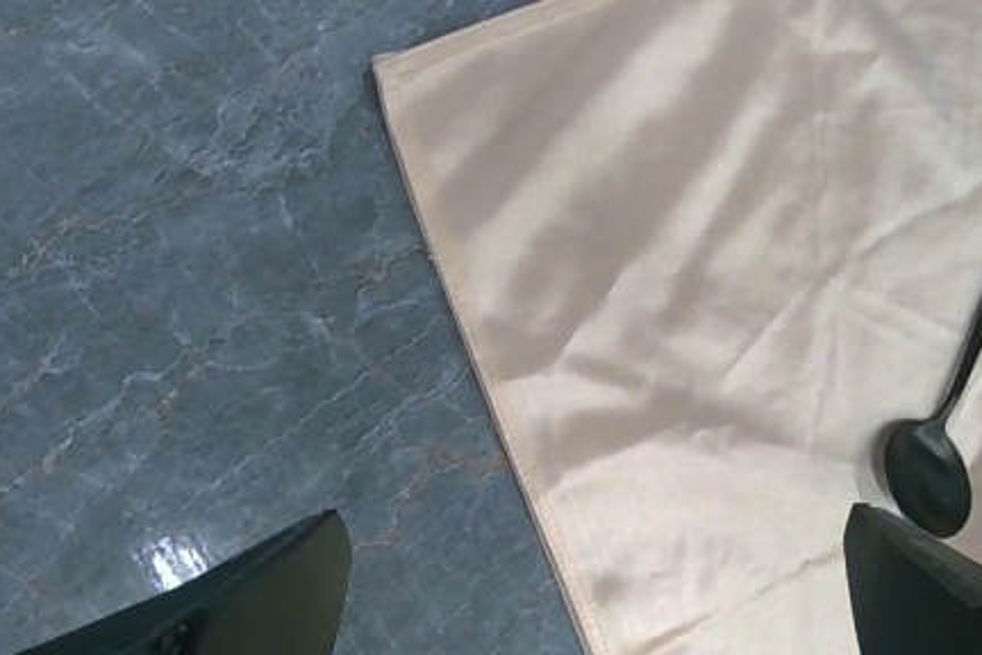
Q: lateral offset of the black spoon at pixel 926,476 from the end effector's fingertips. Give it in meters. right: 0.140 m
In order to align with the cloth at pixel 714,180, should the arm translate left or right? right
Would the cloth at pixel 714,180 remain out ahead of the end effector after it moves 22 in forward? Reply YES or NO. NO
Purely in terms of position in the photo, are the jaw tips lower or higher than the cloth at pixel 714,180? lower
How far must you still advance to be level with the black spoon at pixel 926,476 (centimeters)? roughly 14.4 cm
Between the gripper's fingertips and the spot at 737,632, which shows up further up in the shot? the gripper's fingertips
